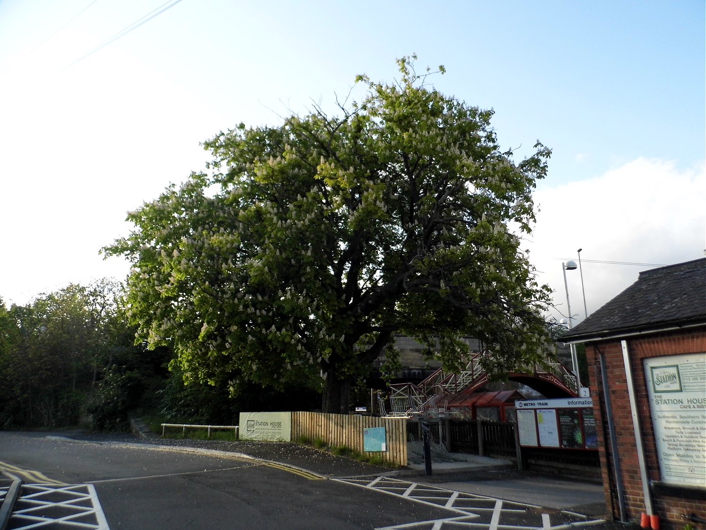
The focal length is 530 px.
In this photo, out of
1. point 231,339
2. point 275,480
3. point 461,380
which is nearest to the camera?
point 275,480

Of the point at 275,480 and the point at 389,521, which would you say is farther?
the point at 275,480

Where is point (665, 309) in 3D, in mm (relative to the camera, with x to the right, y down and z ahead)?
(5133, 729, 8703)

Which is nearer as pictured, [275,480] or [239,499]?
[239,499]

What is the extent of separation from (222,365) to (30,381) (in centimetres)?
2789

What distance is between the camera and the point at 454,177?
16984mm

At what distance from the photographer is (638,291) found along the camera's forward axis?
10.3 meters

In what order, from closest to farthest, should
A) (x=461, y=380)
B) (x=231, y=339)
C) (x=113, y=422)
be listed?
1. (x=231, y=339)
2. (x=461, y=380)
3. (x=113, y=422)

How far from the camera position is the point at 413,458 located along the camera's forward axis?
1662 centimetres

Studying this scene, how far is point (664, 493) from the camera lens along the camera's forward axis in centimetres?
825

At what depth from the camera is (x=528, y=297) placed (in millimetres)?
17672

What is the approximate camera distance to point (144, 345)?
38344 millimetres

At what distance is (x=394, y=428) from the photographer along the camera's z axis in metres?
15.8

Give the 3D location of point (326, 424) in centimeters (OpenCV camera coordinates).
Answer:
(-94, 568, 1892)

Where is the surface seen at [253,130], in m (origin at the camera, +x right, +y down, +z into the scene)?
(-3.65, -4.91, 19.41)

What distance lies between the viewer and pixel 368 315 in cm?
2025

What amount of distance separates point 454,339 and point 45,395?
34306 mm

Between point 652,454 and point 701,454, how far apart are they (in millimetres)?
792

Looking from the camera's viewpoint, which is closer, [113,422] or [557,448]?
[557,448]

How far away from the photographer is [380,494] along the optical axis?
11.5 m

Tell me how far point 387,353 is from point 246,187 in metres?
10.2

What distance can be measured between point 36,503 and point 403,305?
13.5m

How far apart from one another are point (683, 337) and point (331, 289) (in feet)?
36.2
